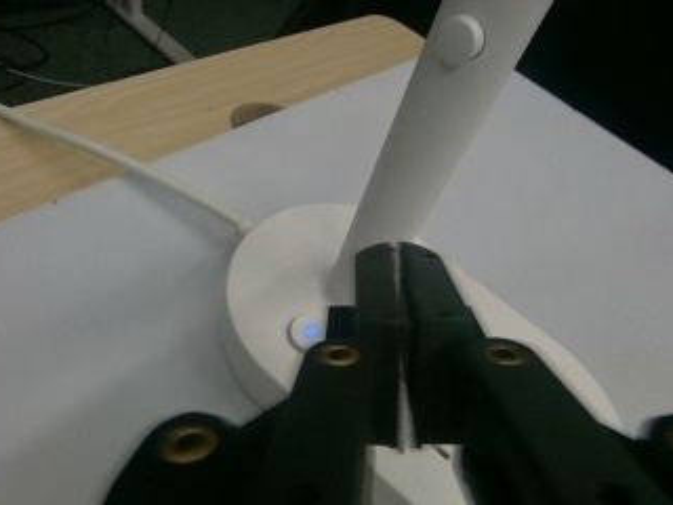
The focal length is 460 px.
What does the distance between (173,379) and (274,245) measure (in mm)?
65

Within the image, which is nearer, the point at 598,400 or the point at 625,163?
the point at 598,400

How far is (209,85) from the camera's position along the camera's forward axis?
13.07 inches

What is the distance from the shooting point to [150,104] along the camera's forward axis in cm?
30.4

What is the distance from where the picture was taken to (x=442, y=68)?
10.3 centimetres

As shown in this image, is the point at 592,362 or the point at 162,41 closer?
the point at 592,362

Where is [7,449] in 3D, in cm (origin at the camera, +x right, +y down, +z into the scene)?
(-10.8, 6.4, 15.2)

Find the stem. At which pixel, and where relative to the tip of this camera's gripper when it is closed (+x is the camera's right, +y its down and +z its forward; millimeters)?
(430, 127), offset (10, -39, 1)

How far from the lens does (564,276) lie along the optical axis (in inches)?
10.57

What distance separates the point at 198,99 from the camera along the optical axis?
0.319m

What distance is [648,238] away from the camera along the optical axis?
31.3 centimetres

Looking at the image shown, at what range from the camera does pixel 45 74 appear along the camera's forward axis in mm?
1251

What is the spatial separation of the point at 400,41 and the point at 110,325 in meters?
0.388

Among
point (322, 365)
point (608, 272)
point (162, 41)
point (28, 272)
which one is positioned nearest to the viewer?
point (322, 365)

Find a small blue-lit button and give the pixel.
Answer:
[308,333]

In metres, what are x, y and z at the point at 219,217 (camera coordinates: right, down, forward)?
(-0.058, -0.017, 0.231)

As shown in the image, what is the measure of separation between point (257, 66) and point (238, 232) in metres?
0.205

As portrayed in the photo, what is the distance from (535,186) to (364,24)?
0.827ft

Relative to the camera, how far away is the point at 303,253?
0.191m
